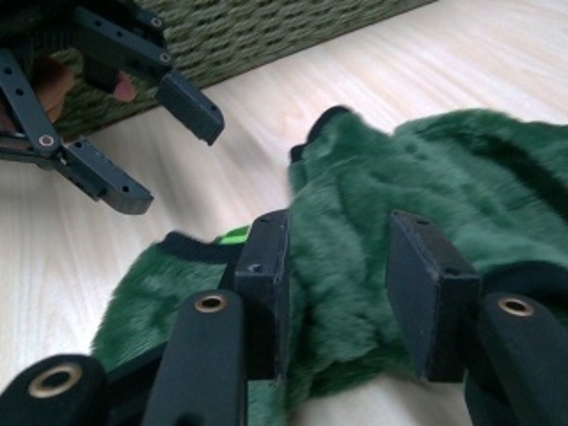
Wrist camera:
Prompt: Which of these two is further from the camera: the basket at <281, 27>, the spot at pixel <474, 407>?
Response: The farther one is the basket at <281, 27>.

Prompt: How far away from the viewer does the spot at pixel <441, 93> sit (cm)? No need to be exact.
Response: It's roughly 28 centimetres from the lens.

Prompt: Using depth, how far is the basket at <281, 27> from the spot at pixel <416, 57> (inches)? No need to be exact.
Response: About 4 inches, straight-line.

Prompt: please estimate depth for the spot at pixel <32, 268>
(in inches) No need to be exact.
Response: Looks like 9 inches.

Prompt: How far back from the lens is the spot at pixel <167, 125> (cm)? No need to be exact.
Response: 30 centimetres, roughly.

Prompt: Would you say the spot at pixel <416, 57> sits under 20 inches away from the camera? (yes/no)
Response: Yes.

